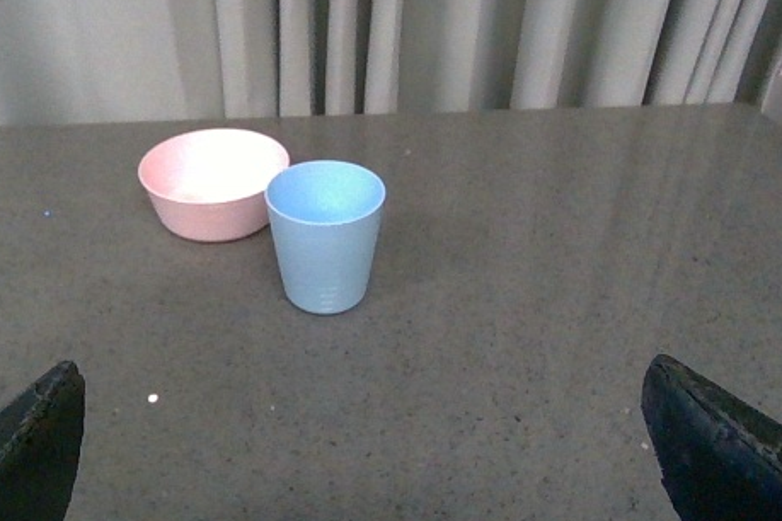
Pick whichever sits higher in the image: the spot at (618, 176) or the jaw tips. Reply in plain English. The spot at (618, 176) is higher in the image.
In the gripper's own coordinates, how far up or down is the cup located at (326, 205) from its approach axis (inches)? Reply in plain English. For the arm to point straight at the cup located at (326, 205), its up/down shift in the gripper frame is 6.0 inches down.
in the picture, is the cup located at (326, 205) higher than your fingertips Yes.
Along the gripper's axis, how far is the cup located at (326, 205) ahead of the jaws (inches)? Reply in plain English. In the pointing direction, the distance still to close between the jaws and the cup located at (326, 205) is 13.3 inches.
